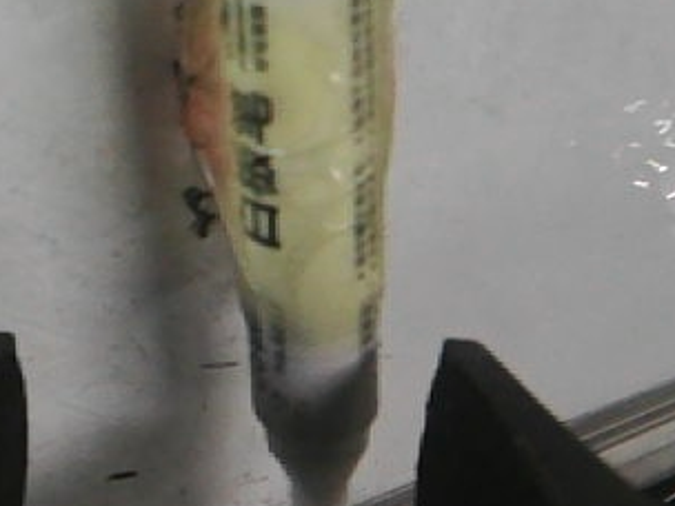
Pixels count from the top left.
(1) Could you work out the distance between the marker located at x=300, y=61 and the point at x=673, y=171?
Solution: 11.4 cm
(2) is the camera less than 25 cm away from the marker located at x=300, y=61
(yes/no)
Solution: yes
(3) Tell me the distance from the viewpoint to the point at x=673, y=171.
Solution: 19.8 cm
